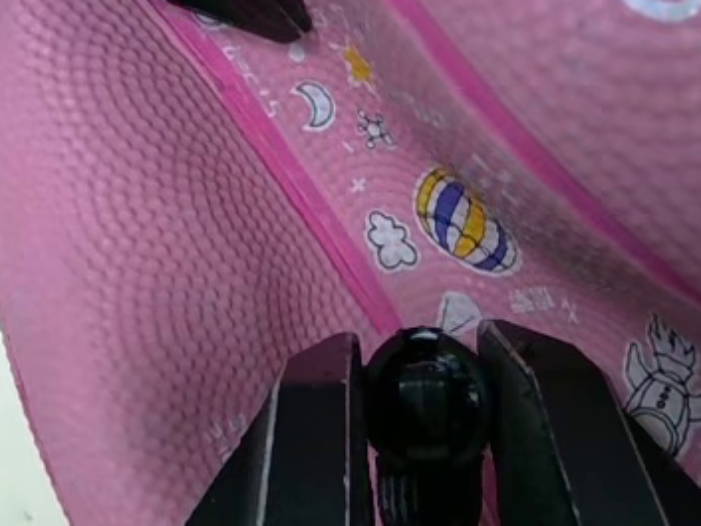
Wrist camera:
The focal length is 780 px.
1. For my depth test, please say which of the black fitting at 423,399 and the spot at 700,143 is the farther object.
the black fitting at 423,399
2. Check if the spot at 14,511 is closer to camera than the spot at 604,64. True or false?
false
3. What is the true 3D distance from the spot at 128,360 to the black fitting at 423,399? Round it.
0.04 m
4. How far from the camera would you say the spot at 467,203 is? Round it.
0.11 m
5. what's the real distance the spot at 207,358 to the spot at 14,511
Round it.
0.10 m
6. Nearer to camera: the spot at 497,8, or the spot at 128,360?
the spot at 497,8
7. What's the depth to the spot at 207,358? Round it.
0.10 m
